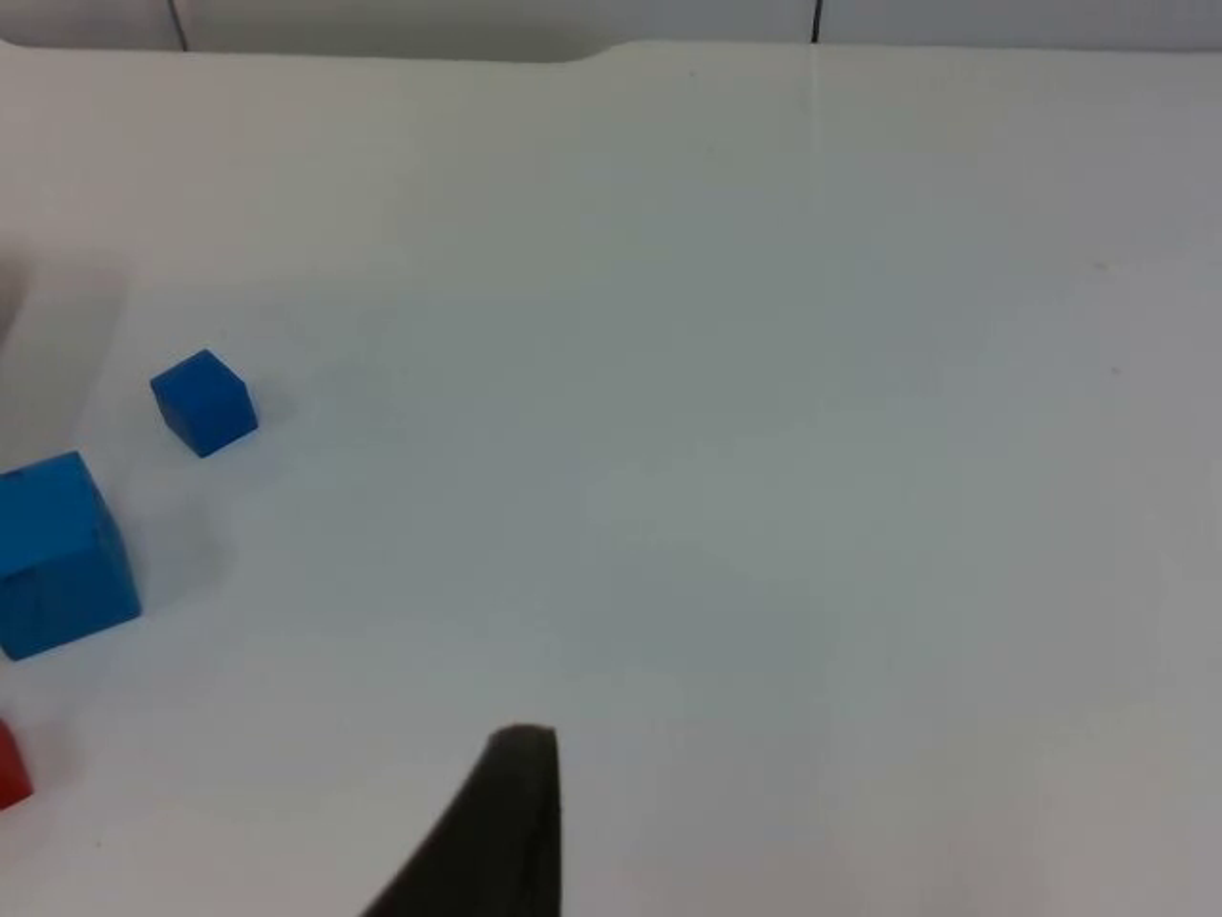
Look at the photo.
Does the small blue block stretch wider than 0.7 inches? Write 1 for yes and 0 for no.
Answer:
1
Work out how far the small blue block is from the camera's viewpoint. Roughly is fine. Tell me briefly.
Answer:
Estimated at 20 inches.
